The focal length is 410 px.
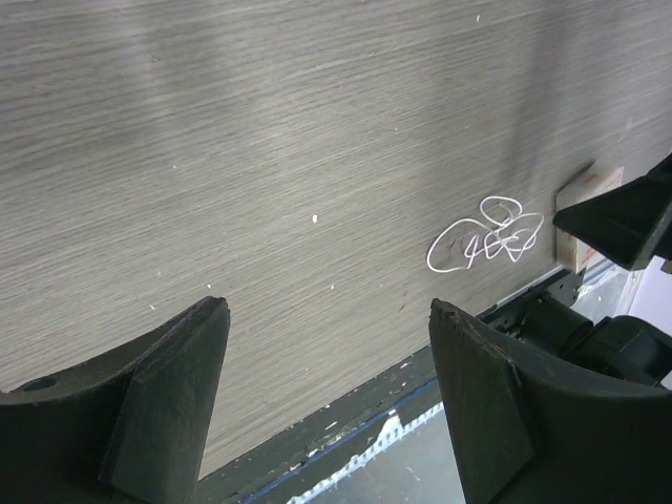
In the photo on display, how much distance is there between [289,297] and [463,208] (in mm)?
171

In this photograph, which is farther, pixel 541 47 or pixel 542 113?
pixel 542 113

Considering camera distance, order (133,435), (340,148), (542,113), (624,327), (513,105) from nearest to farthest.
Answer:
(133,435)
(340,148)
(513,105)
(542,113)
(624,327)

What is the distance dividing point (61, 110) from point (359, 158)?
6.53 inches

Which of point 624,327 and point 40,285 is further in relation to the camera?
point 624,327

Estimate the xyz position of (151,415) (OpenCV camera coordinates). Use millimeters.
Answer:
(-39, 34, 86)

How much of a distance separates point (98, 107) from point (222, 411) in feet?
0.734

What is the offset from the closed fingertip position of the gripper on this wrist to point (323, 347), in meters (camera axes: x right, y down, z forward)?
(-0.008, 0.058, 0.190)

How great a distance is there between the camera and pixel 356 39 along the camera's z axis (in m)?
0.236

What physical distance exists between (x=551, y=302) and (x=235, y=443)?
1.234ft

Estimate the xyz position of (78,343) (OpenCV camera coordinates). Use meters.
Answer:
(-0.145, 0.050, 0.228)

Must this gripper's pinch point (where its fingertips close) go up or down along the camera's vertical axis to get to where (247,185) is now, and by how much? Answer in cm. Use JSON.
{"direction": "up", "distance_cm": 5.8}

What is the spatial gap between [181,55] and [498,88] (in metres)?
0.233

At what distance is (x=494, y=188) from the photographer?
36.6 cm

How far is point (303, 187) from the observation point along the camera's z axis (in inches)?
10.29

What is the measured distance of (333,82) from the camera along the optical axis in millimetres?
240

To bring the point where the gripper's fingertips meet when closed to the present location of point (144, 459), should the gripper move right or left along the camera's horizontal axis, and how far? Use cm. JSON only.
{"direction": "left", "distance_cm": 3.5}

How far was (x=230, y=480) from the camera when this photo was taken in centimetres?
35.2

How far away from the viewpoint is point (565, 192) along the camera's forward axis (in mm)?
420

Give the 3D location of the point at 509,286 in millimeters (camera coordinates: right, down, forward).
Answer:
(193, 36, 461)

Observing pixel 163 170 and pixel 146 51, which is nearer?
pixel 146 51

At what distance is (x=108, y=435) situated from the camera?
0.069 meters

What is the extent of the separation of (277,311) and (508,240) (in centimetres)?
25.4

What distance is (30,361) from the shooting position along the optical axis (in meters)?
0.219

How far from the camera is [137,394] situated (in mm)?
79

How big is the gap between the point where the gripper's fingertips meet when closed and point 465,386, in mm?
58

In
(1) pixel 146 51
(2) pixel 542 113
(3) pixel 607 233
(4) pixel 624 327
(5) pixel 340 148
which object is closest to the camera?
(1) pixel 146 51
